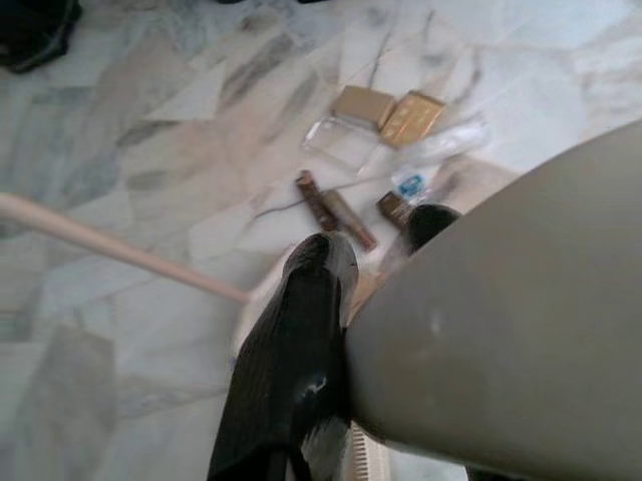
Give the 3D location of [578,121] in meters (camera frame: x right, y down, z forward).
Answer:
(0.516, -0.229, 0.794)

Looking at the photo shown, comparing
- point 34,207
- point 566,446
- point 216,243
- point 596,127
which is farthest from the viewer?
point 216,243

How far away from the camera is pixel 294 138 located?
971 millimetres

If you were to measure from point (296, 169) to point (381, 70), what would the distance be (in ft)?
1.037

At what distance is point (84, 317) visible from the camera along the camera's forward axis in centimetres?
100.7

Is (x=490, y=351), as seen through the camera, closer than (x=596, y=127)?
Yes

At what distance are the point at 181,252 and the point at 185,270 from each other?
531 millimetres

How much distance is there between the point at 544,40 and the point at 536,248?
1.015 metres

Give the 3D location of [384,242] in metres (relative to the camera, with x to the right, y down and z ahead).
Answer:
(0.133, 0.013, 0.833)

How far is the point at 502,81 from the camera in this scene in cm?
85.8

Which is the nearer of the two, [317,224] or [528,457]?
[528,457]

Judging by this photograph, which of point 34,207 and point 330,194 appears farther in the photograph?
point 330,194

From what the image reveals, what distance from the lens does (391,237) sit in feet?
2.727

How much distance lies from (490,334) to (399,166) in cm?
82.3

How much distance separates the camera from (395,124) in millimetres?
875

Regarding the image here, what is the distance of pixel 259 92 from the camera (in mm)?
1050

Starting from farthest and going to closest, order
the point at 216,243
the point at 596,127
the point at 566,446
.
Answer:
the point at 216,243, the point at 596,127, the point at 566,446

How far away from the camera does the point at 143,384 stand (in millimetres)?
898

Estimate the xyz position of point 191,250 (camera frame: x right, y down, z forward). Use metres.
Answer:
(-0.313, 0.034, 0.961)

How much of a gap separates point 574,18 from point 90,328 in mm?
1330

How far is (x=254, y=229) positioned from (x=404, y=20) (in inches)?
24.96

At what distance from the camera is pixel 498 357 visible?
0.063m

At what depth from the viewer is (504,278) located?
6.3 centimetres
